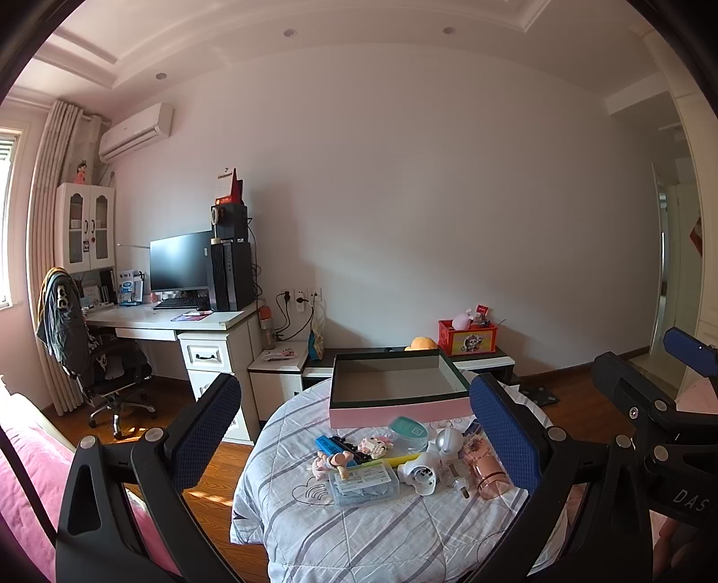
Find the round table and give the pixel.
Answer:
(404, 538)

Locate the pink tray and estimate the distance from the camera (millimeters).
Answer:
[395,411], 459 millimeters

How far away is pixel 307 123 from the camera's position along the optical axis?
58.59 inches

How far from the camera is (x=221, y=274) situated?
1297mm

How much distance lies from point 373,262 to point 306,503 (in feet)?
4.64

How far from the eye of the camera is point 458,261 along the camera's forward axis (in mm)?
1592

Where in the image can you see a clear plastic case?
(363, 483)

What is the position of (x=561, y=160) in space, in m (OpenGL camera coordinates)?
(1.570, 1.018, -1.448)

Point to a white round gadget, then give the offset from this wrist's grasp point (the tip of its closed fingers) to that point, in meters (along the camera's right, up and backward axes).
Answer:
(419,478), offset (0.093, -0.219, -0.184)

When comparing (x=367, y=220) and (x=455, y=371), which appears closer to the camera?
(x=455, y=371)

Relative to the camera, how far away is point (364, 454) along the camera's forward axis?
0.38m

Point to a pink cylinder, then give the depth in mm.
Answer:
(487,471), 282 mm

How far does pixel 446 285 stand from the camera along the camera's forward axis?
1.61m

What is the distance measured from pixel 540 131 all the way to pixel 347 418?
7.310 ft

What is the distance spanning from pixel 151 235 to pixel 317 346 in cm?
149.5

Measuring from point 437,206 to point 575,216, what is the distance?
115.9 cm

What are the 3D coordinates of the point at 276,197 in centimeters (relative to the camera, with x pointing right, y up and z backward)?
(-46.7, 59.2, -156.2)

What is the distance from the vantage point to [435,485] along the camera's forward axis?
0.989 feet

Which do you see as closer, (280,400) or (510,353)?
(280,400)

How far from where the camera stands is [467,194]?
1.53m

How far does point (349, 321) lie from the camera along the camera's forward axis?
166.2cm

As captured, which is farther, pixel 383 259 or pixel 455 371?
pixel 383 259
